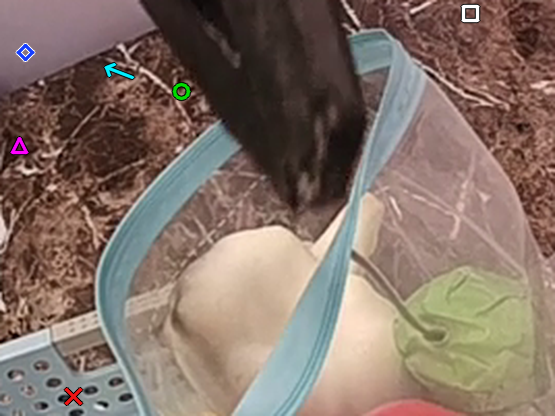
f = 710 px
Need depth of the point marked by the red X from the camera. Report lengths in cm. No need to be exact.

36cm

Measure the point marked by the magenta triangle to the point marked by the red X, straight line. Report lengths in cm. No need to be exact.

30cm

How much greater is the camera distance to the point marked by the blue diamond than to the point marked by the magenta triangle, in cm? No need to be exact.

10cm

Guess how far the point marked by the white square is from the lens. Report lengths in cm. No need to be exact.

60cm

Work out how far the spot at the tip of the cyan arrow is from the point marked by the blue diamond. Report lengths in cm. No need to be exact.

11cm

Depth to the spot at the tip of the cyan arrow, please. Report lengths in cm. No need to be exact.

64cm

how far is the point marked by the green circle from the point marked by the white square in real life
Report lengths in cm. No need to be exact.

27cm

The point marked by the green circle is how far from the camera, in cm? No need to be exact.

59cm

